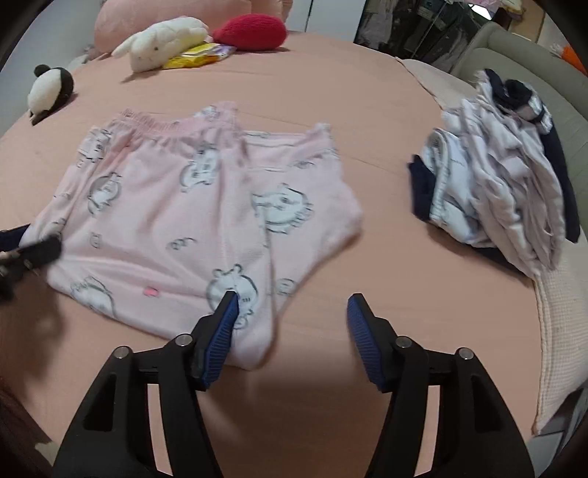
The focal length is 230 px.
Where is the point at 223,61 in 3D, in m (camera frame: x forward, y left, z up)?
(0.355, 0.147, 0.391)

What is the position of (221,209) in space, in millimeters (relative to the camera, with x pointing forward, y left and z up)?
(134, 43, 21)

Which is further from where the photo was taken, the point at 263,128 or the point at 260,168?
the point at 263,128

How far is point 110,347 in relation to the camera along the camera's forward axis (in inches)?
4.11

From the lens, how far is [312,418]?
4.34 inches

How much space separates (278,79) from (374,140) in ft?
0.69

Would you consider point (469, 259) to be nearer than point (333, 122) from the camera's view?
Yes

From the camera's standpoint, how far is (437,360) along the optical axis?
0.217 ft

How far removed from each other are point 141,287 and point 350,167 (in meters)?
0.21

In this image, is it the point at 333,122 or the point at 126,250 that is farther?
the point at 333,122

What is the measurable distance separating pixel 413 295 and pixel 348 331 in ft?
0.22

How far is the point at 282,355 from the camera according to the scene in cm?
12.9

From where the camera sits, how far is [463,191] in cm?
17.0

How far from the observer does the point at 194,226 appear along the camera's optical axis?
12.8 cm

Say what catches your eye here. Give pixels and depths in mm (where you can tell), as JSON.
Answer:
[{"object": "bed", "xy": [368, 129], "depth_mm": 273}, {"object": "rumpled striped garment", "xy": [508, 177]}, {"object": "pink pyjama trousers", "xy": [191, 221], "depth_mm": 128}]

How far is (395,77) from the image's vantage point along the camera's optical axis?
0.50 metres

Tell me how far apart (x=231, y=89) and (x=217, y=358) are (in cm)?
34.9

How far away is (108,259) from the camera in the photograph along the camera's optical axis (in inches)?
4.38
